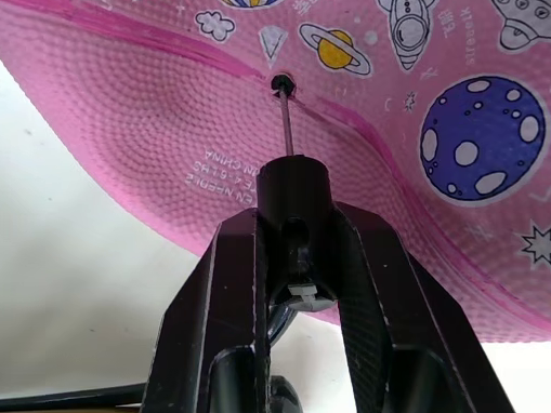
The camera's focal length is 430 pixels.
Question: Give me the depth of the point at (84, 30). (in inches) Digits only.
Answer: 4.0

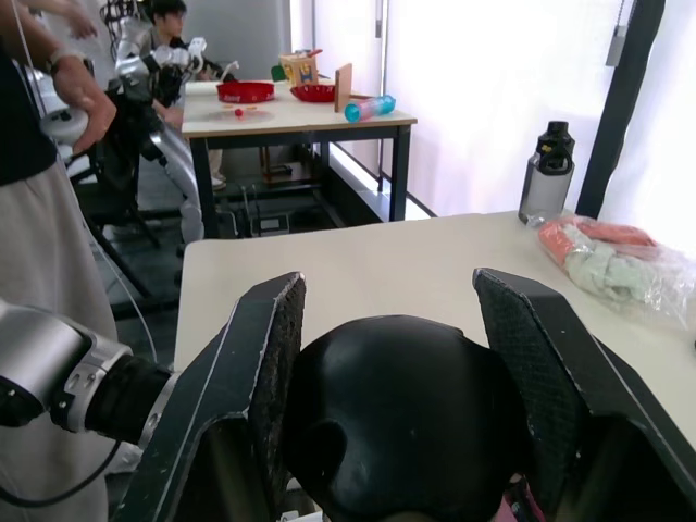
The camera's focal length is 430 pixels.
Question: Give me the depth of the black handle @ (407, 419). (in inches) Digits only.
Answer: 2.6

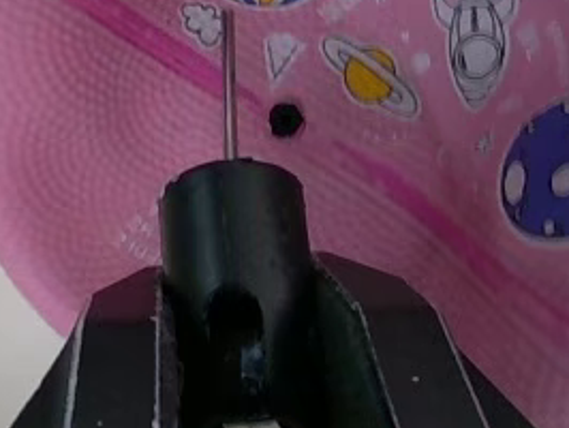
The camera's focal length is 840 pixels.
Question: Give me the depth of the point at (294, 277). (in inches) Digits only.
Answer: 3.7

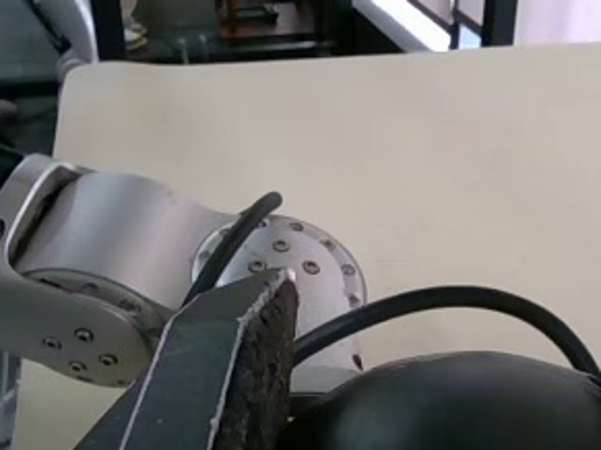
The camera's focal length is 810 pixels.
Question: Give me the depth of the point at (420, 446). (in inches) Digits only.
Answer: 2.9

